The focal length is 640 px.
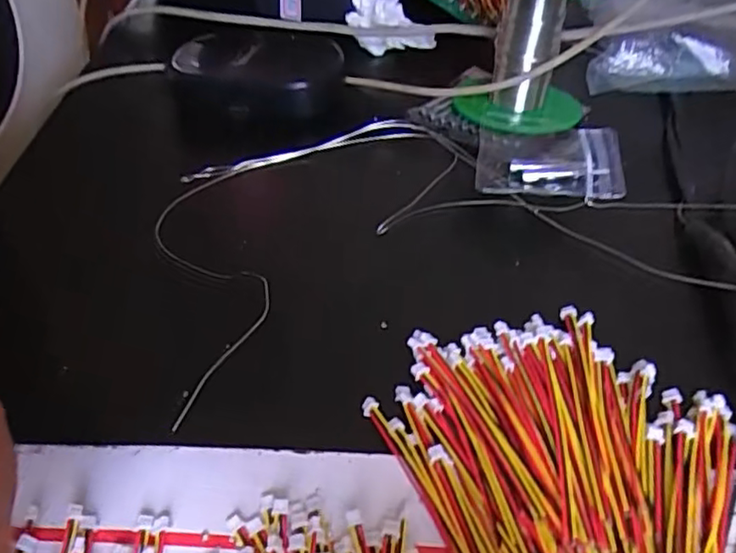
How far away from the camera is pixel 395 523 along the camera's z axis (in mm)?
187

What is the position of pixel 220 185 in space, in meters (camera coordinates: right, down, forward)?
(-0.076, -0.047, 0.330)

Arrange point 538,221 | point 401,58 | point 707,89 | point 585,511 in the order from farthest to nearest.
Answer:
point 401,58
point 707,89
point 538,221
point 585,511

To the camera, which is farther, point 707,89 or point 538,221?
point 707,89

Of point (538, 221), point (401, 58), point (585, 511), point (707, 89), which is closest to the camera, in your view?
point (585, 511)

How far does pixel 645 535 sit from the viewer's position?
176mm

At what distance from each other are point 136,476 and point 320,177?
17.4cm

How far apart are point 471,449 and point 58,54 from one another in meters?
0.444

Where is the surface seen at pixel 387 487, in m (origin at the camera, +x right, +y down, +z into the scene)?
(0.006, 0.065, 0.197)

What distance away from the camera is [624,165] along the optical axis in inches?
11.88

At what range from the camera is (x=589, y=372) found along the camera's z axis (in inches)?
8.65

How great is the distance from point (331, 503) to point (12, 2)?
44.1cm

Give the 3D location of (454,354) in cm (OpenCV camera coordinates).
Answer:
(3.1, 2.7, 22.6)

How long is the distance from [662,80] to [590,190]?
0.267 ft

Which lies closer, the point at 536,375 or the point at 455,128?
the point at 536,375

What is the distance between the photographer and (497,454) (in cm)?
19.8

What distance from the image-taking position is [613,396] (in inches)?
8.47

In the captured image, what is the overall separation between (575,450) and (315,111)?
22.9 centimetres

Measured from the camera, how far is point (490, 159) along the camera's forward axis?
0.313 meters

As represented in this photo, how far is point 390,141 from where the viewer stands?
337 millimetres

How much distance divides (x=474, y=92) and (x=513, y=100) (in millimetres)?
21

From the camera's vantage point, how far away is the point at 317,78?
344mm

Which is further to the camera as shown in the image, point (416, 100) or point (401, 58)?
point (401, 58)
